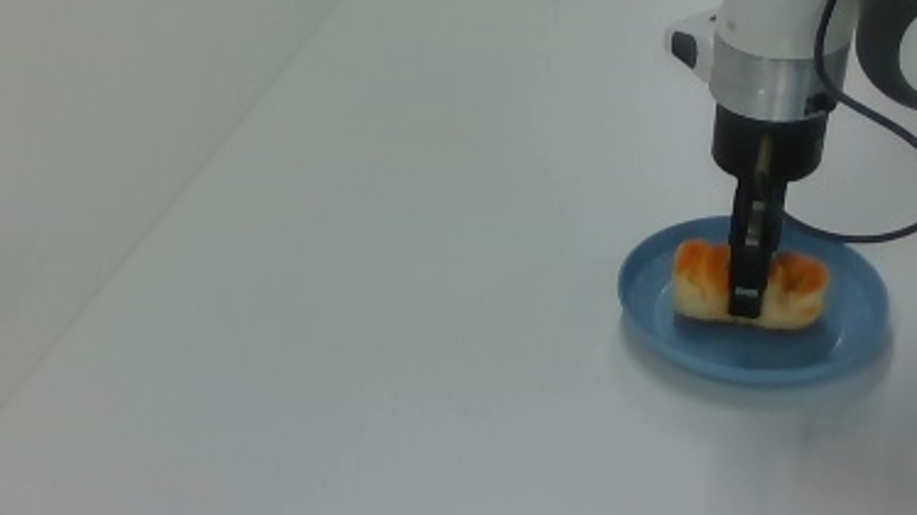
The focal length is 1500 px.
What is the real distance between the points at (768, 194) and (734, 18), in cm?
13.1
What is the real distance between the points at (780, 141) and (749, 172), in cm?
3.3
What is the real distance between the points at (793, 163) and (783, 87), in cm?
6.5
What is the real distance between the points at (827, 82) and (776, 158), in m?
0.063
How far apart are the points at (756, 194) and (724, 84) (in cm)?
8.4
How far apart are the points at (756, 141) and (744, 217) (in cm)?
5.9
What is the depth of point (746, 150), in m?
1.007
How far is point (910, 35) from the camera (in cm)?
83.8
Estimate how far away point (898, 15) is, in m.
0.842
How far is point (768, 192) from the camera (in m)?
1.019
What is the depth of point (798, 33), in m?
0.942
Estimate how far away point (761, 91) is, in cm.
97.0
